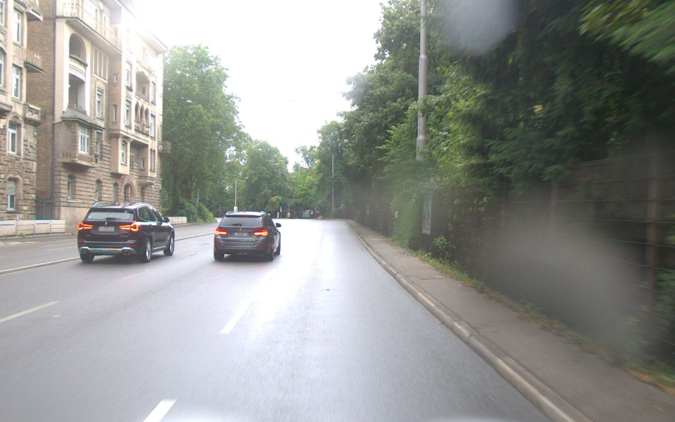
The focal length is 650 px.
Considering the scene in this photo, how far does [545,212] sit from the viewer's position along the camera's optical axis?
30.9 ft

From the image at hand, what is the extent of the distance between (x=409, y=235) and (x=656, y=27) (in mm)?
17062

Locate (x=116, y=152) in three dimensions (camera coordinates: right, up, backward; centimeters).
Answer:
(-1947, 488, -5772)

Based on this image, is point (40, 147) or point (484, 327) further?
point (40, 147)

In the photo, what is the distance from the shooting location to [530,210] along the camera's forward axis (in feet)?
32.1

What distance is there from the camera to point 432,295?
36.8 ft

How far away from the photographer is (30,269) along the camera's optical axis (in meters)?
16.2

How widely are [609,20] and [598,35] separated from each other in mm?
169

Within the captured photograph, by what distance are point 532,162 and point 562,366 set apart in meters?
3.30

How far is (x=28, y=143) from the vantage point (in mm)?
42117

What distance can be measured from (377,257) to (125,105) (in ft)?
142

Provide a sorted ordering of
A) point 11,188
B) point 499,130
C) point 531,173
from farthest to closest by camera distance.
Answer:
point 11,188
point 499,130
point 531,173

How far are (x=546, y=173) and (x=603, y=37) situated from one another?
236 cm

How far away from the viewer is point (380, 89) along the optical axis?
126 feet

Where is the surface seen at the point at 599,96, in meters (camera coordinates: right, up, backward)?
(3.00, 1.25, -7.44)

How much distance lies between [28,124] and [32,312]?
36.7 m

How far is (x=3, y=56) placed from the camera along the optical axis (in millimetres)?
37157

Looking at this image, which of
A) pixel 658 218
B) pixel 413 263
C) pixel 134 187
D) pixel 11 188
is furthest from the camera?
pixel 134 187

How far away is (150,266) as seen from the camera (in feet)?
56.9

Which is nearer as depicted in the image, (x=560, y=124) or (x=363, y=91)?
(x=560, y=124)

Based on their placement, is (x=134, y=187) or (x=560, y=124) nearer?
(x=560, y=124)

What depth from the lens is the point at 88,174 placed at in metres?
52.3

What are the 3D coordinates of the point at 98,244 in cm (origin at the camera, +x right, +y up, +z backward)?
(-630, -85, -1725)
